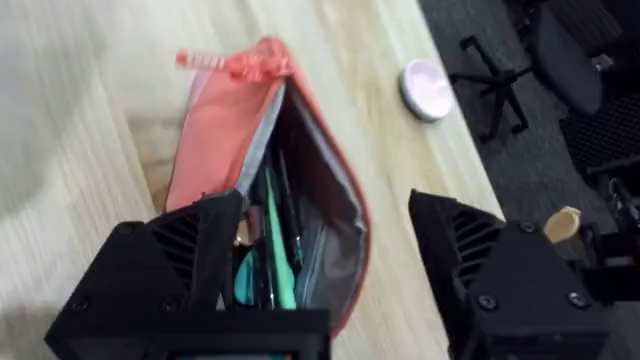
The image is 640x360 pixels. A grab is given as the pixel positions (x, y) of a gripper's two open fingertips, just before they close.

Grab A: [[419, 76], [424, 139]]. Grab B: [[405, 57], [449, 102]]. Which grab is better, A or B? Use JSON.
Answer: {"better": "B", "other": "finger_hits_object"}

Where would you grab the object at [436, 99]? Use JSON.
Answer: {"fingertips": [[403, 61], [439, 123]]}

